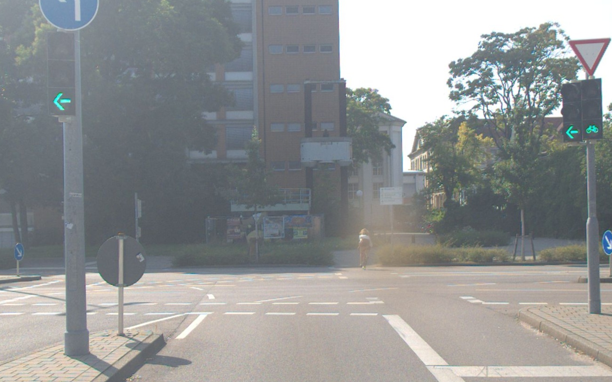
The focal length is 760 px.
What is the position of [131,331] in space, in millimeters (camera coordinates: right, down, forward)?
(-2201, 1686, 9479)

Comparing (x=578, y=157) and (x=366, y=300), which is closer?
(x=366, y=300)

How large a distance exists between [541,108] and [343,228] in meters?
23.3

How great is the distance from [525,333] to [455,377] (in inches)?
113

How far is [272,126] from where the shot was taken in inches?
2909

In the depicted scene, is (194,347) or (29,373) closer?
(29,373)

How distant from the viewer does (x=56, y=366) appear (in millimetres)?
7200

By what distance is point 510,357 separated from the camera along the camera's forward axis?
327 inches

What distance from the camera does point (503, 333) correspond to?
9908 millimetres

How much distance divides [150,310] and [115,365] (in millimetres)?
6150

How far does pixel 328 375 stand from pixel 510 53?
58.6m

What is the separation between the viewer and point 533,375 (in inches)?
293

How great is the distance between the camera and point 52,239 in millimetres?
60062

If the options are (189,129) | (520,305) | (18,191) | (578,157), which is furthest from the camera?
(189,129)

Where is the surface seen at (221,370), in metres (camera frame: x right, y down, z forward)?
(-0.86, 1.74, 7.65)

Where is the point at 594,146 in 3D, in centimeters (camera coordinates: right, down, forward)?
(1542, -226, 4059)

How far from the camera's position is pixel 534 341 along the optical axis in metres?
9.24

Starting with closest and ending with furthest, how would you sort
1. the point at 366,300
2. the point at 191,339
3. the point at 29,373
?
the point at 29,373, the point at 191,339, the point at 366,300

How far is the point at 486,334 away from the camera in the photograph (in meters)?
9.98

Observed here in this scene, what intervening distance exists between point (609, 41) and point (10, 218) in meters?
57.4

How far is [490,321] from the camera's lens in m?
10.9

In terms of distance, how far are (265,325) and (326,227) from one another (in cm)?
4522

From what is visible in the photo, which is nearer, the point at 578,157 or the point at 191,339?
the point at 191,339
